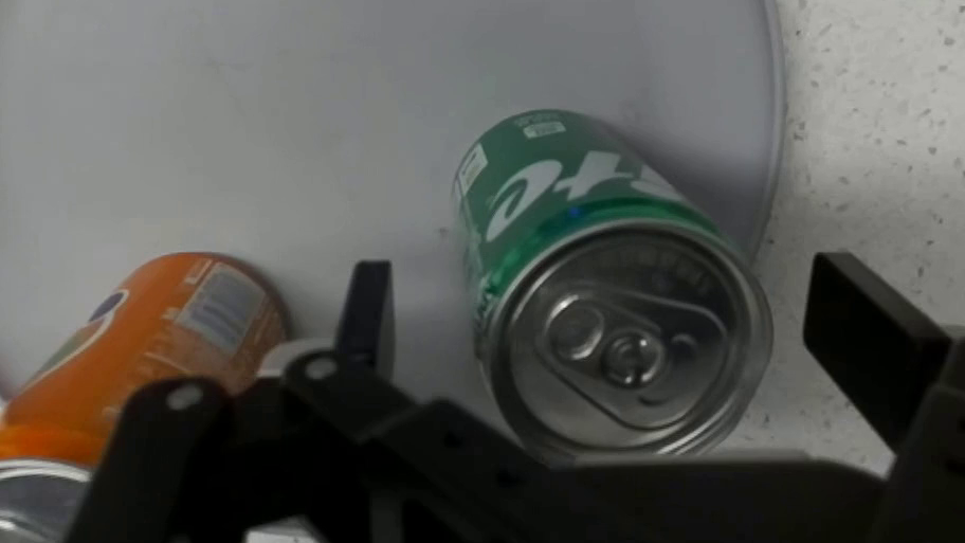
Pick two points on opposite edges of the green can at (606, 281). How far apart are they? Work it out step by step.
Actual size ≈ 5.2 cm
Opposite edges: (476, 298), (745, 264)
Size in pixels = sqrt((745 - 476)^2 + (298 - 264)^2) = 271 px
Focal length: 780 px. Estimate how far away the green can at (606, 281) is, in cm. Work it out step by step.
Depth = focal length * actual size / size in pixels = 780 * 5.2 / 271 = 15.0 cm
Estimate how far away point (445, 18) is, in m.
0.226
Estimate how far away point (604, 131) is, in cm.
21.7
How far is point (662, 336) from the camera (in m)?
0.152
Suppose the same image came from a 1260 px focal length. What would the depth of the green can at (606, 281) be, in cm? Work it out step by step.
Depth = focal length * actual size / size in pixels = 1260 * 5.2 / 271 = 24.2 cm
